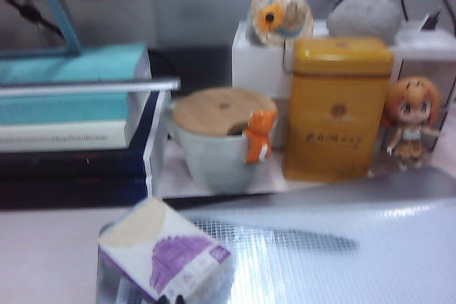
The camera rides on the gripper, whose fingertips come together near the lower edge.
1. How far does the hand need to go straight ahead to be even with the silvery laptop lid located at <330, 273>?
About 4.2 inches, forward only.
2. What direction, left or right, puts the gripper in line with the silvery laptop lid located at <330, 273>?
The silvery laptop lid located at <330, 273>? right.
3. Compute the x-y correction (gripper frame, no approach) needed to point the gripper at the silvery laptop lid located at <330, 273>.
Shift 3.5 inches to the right and 4.3 inches down.
